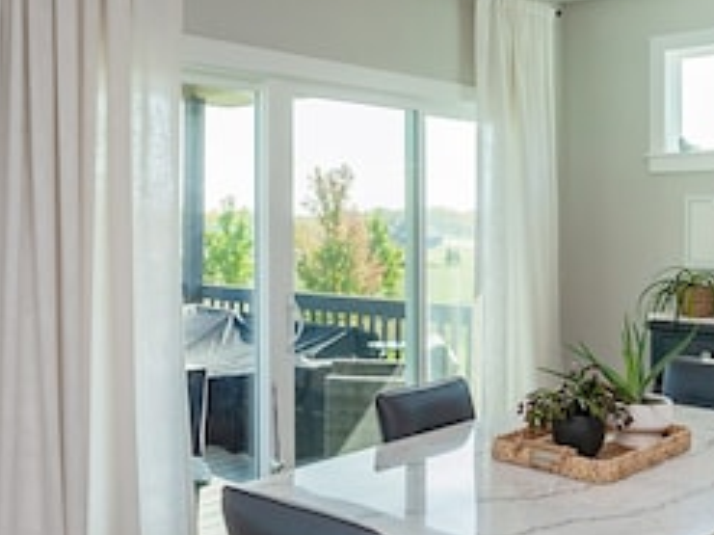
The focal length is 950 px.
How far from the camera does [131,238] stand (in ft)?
10.00

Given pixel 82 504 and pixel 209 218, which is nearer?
pixel 82 504

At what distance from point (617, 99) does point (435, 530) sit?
11.8 feet

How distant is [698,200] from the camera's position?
15.5ft

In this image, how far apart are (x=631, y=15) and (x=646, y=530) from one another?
3627mm

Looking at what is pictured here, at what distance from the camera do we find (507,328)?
467 centimetres

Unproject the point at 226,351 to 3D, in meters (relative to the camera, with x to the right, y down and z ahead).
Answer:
(-0.50, 0.33, 3.73)

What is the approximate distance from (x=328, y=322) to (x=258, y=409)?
517 mm

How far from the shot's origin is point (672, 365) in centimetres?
361

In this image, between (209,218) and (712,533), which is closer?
(712,533)

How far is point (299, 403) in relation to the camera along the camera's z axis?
155 inches

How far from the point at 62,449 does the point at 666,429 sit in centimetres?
175

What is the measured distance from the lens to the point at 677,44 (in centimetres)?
480

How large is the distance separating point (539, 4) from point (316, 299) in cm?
205

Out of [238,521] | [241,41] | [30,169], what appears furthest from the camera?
[241,41]

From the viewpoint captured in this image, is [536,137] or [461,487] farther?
[536,137]

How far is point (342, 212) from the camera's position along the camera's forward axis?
4.13 meters

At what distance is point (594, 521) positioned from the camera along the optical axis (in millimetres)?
2011

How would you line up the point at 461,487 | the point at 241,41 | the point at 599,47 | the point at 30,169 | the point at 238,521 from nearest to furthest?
the point at 238,521 → the point at 461,487 → the point at 30,169 → the point at 241,41 → the point at 599,47

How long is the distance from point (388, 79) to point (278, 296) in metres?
1.12

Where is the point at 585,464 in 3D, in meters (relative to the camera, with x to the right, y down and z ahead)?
(0.57, 0.49, 2.34)

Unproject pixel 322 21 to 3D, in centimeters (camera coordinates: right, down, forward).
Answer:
(-14, -99, 392)

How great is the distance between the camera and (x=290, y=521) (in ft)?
5.56
